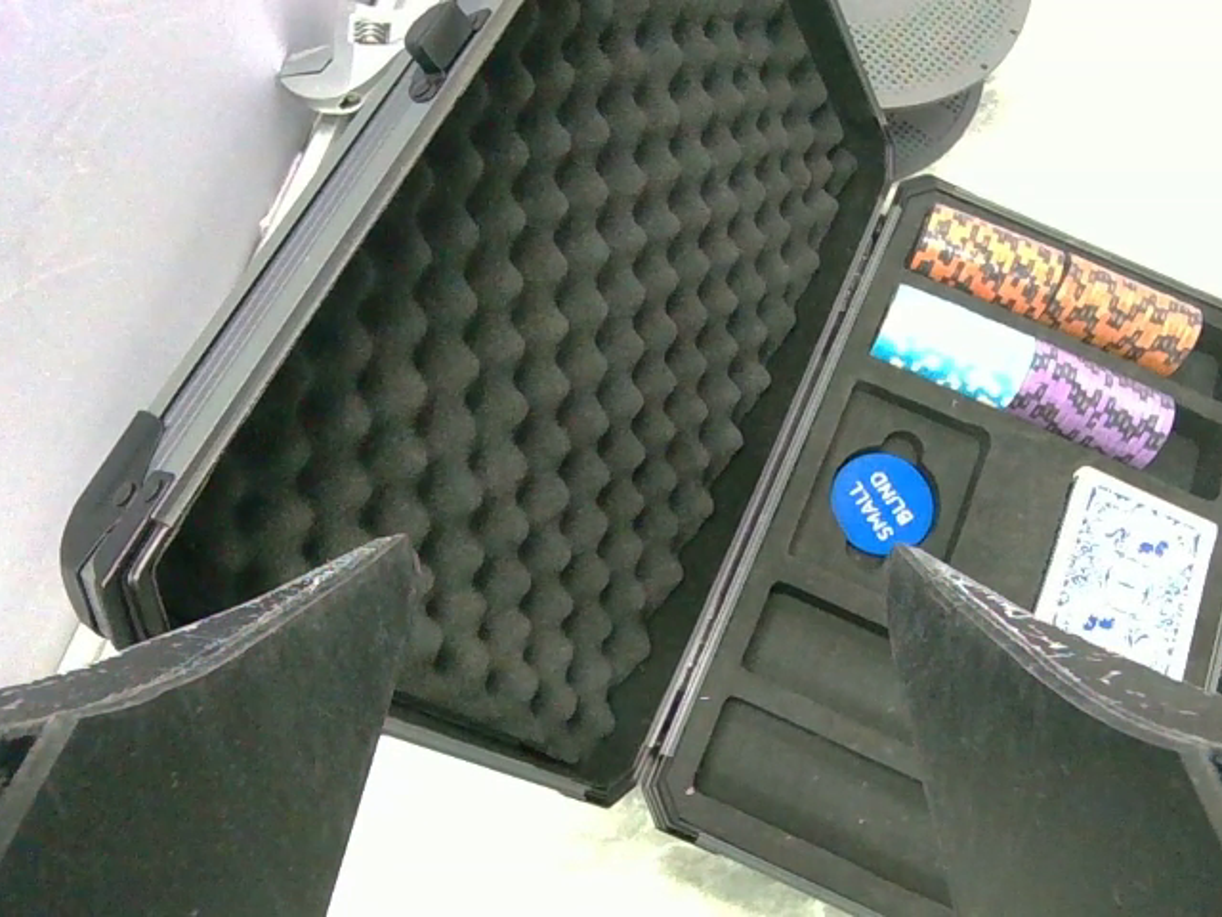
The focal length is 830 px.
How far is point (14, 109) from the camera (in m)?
0.31
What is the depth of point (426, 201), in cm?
23.4
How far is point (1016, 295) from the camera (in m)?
0.39
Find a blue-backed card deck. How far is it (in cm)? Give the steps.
Pixel: (1125, 581)
Edge pixels: (1054, 550), (1201, 593)
Apparent span = sqrt((1201 - 1054)^2 + (593 - 550)^2) = 153 px
True span ≈ 6.7 cm
Depth = focal length * true span / apparent span = 830 * 6.7 / 153 = 36.3 cm
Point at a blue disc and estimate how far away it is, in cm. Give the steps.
Pixel: (883, 501)
Edge pixels: (834, 517), (930, 485)
Apparent span = sqrt((930 - 834)^2 + (517 - 485)^2) = 101 px
True span ≈ 4.8 cm
Depth = focal length * true span / apparent span = 830 * 4.8 / 101 = 39.4 cm
